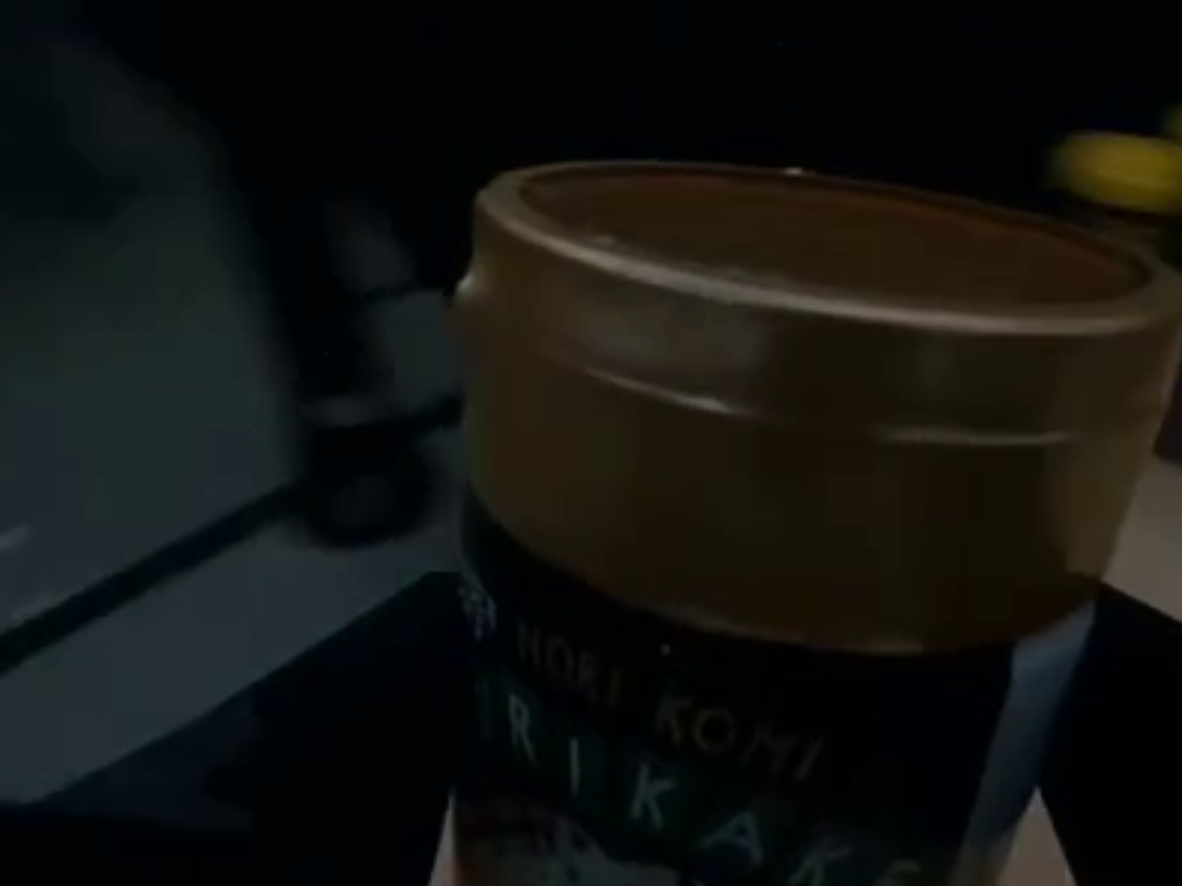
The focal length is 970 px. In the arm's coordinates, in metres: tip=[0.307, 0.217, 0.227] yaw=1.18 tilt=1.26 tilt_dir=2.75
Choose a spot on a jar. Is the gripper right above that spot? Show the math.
Jar: at (791, 501)
Going straight down, the gripper lands: below the image
Error right in the image: about 0.000 m
Error up in the image: about -0.026 m (measured in the arm's xy plane; from this camera angle, the point appears above the landing spot)
Image right, in the arm's axes = (cos(yaw), sin(yaw)) = (cos(1.18), sin(1.18)) = (0.381, 0.925)
Image up, in the arm's axes = (-sin(yaw), cos(yaw)) = (-0.925, 0.381)
Move = error right * image right + error up * image up = 0.000 * (0.381, 0.925) + (-0.026) * (-0.925, 0.381) = (0.024, -0.010) m
New position = tip + move = (0.307, 0.217) + (0.024, -0.010) = (0.331, 0.207) m
Distance to move = sqrt(0.024^2 + (-0.010)^2) = 0.026 m
Lined up (within 0.02 m)? 0.026 >= 0.02, so no
